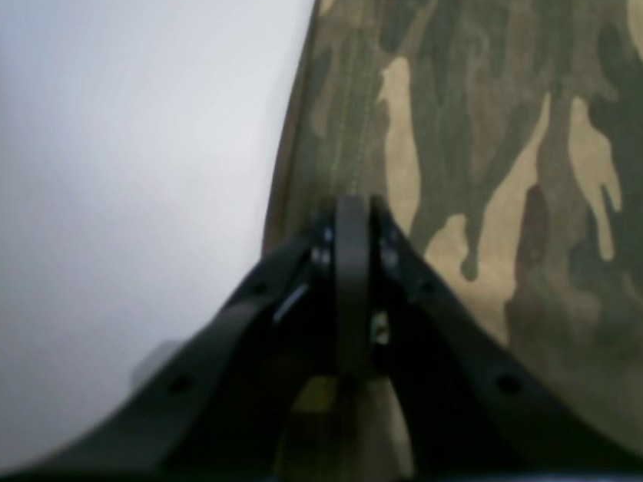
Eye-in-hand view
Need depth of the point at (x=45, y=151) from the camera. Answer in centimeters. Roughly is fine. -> approx. 13 centimeters
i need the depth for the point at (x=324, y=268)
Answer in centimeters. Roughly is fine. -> approx. 10 centimeters
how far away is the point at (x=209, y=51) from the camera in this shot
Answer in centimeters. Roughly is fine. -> approx. 13 centimeters
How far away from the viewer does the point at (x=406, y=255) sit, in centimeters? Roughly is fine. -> approx. 10 centimeters
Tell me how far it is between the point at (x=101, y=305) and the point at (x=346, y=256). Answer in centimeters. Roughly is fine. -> approx. 8 centimeters
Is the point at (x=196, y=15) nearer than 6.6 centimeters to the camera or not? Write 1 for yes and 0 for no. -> 0
